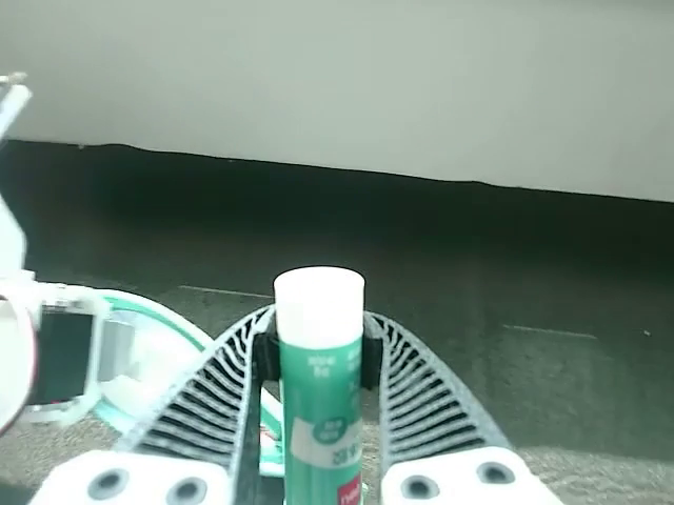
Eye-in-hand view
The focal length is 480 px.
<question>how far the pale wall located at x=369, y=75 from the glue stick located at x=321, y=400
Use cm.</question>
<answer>It's about 35.3 cm.</answer>
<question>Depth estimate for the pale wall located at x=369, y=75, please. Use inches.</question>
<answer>The pale wall located at x=369, y=75 sits about 16.4 in away.</answer>
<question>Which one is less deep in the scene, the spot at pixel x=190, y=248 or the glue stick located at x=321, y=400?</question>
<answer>The glue stick located at x=321, y=400 sits closer.</answer>
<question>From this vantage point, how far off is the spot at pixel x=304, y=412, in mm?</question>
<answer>Around 119 mm.</answer>
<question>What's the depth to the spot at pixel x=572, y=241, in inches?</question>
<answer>18.9 in or so.</answer>
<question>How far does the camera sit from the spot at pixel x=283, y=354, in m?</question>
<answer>0.120 m, roughly.</answer>
